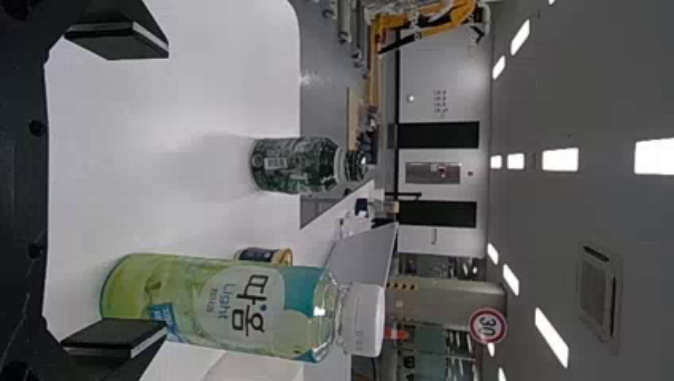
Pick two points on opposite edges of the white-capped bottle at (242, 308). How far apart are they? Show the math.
Actual span ≈ 5.1 cm
Endpoints: (239, 350), (247, 261)
Span in pixels = √((247 - 239)² + (350 - 261)²) = 89 px
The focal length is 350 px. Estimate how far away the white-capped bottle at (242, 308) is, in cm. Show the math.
Distance = focal length · actual span / span in pixels = 350 · 5.1 / 89 = 20.1 cm
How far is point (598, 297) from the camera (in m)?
3.462
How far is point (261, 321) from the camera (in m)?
0.192
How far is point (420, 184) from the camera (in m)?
8.402
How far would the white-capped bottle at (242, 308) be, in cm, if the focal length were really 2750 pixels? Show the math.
Distance = focal length · actual span / span in pixels = 2750 · 5.1 / 89 = 157.6 cm
